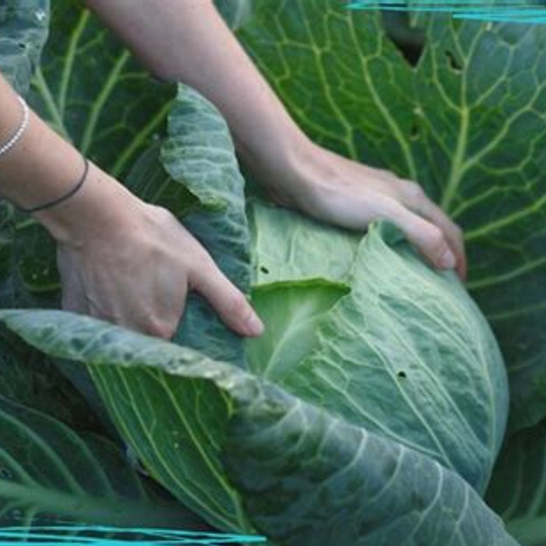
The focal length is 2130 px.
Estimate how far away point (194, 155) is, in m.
1.394
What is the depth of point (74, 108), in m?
1.584
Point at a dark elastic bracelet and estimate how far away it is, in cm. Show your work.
Position in the image: (64, 196)
Endpoints: (25, 212), (88, 166)
Size in the image = sqrt((88 - 25)^2 + (212 - 166)^2) = 78 px
Physical size ≈ 4.7 cm
Depth = focal length * physical size / size in the image = 2130 * 4.7 / 78 = 128.3 cm
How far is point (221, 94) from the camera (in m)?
1.510
